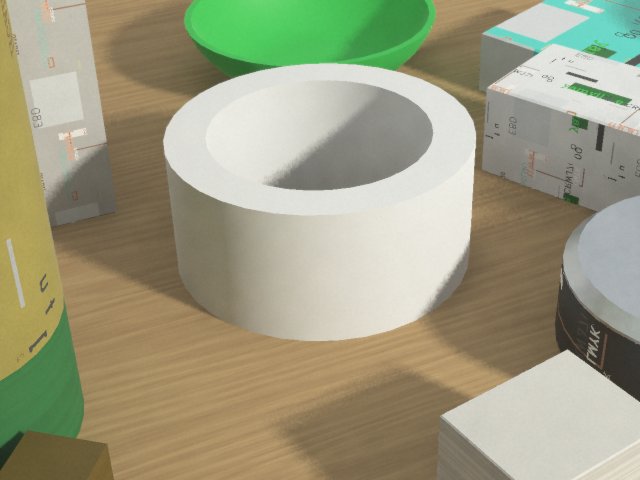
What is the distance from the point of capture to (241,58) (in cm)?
46.8

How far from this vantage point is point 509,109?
1.383 ft

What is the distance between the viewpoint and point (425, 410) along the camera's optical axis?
332mm

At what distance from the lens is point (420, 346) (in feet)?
1.169

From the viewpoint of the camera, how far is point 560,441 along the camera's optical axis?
27.6cm

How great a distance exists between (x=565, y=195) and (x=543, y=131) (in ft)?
0.086

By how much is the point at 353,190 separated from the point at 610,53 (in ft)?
0.572

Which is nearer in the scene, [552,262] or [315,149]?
[552,262]

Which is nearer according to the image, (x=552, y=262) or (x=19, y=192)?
(x=19, y=192)

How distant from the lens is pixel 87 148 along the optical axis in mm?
407

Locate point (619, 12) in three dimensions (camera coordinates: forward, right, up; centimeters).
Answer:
(49.9, 13.3, 10.1)

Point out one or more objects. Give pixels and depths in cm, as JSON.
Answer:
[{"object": "bowl", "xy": [307, 32], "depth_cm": 54.7}]

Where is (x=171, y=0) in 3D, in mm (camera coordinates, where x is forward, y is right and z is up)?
(599, -79, 128)

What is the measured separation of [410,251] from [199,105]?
9.7 centimetres

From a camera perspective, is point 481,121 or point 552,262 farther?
point 481,121

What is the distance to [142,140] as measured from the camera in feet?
1.552

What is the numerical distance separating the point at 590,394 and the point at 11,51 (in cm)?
16.8

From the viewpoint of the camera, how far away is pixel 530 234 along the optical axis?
40.7cm
